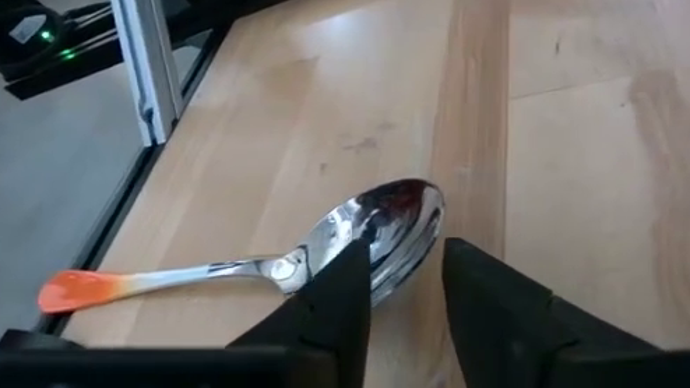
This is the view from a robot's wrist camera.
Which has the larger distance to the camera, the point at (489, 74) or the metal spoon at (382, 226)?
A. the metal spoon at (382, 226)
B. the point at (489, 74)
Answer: B
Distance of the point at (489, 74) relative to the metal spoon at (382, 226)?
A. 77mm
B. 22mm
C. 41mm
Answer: A
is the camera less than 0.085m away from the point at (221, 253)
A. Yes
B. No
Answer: B
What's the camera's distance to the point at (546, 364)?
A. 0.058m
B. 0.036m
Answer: A
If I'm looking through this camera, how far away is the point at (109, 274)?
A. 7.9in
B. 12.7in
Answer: A
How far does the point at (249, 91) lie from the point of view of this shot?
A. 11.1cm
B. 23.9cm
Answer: B
